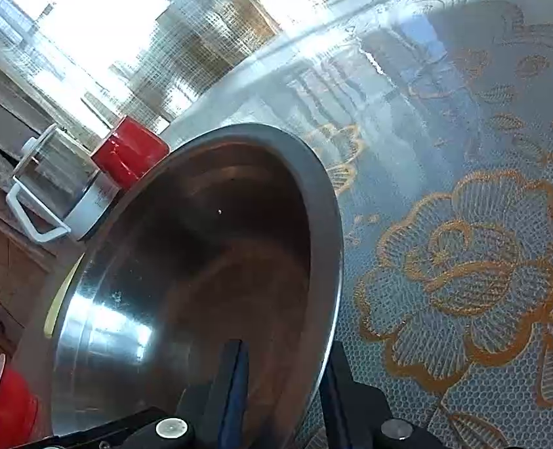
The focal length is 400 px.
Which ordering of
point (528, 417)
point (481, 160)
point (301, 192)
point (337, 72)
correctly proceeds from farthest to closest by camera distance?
point (337, 72), point (481, 160), point (301, 192), point (528, 417)

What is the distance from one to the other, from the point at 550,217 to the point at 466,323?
1.98 inches

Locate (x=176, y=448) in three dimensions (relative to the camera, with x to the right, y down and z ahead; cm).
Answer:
(-2.1, 4.5, 7.1)

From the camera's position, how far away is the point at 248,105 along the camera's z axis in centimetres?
45.4

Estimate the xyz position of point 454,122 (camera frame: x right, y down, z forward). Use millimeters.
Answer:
(92, -54, 191)

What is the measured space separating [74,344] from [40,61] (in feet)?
3.596

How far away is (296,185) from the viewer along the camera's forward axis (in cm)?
13.1

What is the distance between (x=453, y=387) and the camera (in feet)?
0.359

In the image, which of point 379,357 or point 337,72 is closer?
point 379,357

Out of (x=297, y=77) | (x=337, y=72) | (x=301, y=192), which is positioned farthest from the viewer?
(x=297, y=77)

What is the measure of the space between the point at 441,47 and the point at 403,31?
7.3 cm

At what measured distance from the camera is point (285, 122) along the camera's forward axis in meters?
0.343

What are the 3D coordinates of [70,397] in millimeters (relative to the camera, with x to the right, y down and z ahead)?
(-103, 85, 169)

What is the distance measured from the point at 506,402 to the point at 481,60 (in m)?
0.199

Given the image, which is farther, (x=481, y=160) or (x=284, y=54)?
(x=284, y=54)

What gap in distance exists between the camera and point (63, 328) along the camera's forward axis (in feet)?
0.606

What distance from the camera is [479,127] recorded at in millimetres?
175

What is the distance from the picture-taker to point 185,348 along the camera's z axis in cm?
19.0

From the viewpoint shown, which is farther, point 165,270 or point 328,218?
point 165,270

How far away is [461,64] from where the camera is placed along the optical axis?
0.219 m

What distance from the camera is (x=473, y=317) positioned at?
120 mm

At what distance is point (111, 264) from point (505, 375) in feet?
0.615

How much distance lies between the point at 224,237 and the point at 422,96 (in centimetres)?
14.6
